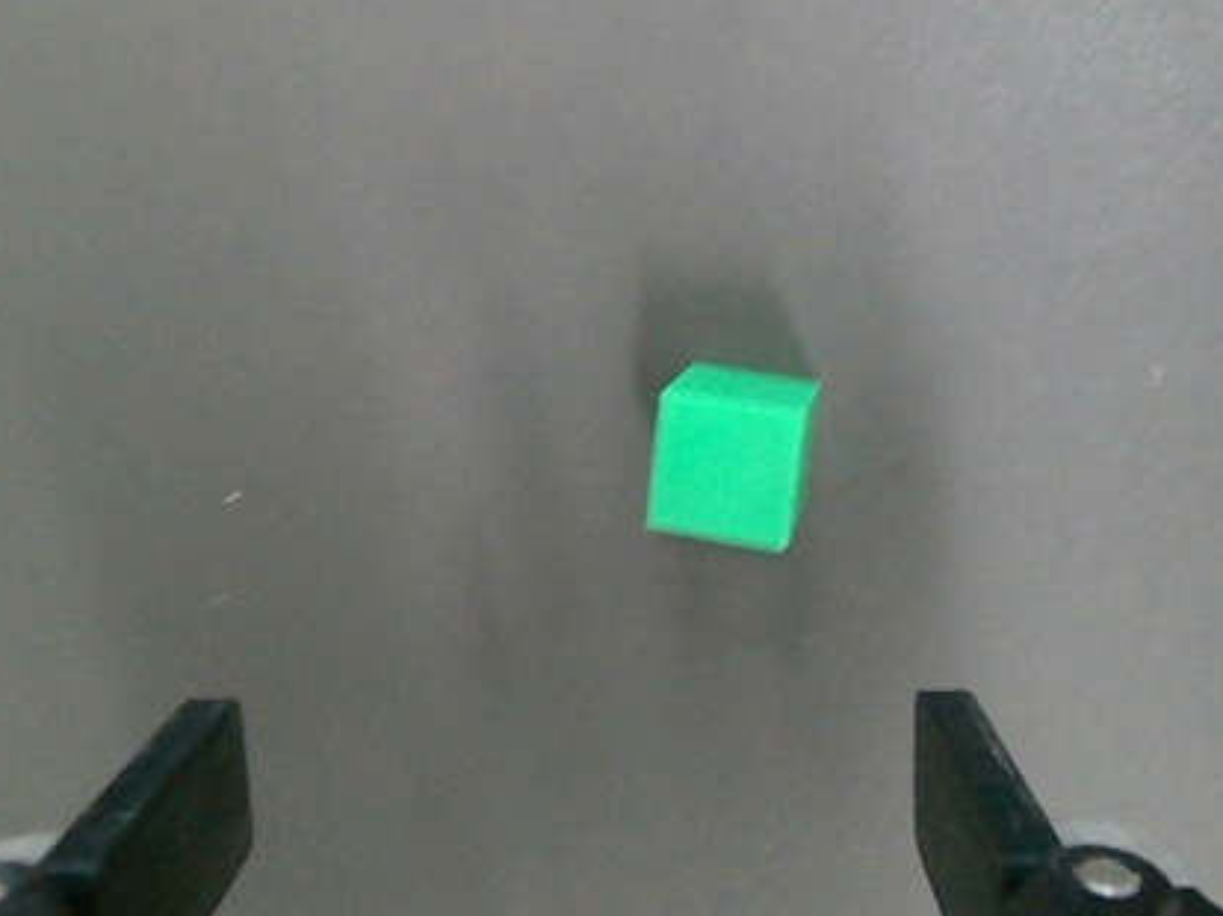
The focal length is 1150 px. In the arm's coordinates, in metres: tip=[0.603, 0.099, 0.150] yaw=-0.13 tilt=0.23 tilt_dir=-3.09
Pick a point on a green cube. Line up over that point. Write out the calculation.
Green cube: pixel (737, 426)
Where the gripper would land: (727, 527)
Error right in the picture ≈ 0.003 m
Error up in the picture ≈ 0.026 m
Picture right, in the arm's axes = (cos(yaw), sin(yaw)) = (cos(-0.13), sin(-0.13)) = (0.992, -0.130)
Picture up, in the arm's axes = (-sin(yaw), cos(yaw)) = (0.130, 0.992)
Move = error right × picture right + error up × picture up = 0.003 × (0.992, -0.130) + 0.026 × (0.130, 0.992) = (0.006, 0.025) m
Target = tip + move = (0.603, 0.099) + (0.006, 0.025) = (0.609, 0.124) m
Length of the move = √(0.006² + 0.025²) = 0.026 m
Lined up before moving (within 0.02 m)? 0.026 ≥ 0.02, so no
